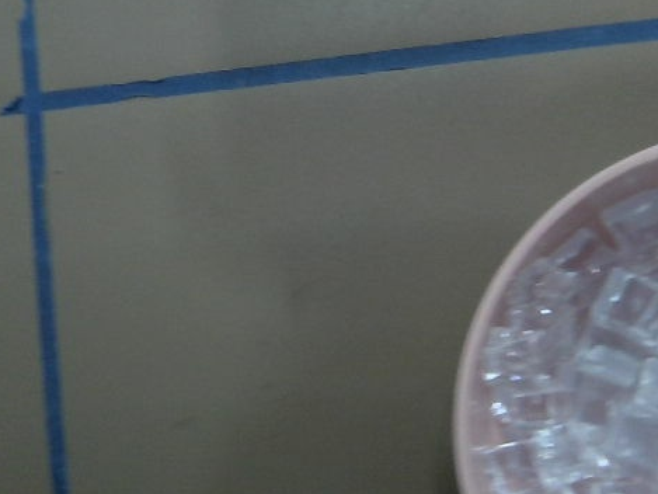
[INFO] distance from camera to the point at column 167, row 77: 13 in
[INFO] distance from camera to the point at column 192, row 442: 13 in
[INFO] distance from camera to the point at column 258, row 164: 13 in
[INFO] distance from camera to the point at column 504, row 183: 12 in
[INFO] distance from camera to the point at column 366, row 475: 12 in
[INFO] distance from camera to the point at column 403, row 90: 13 in
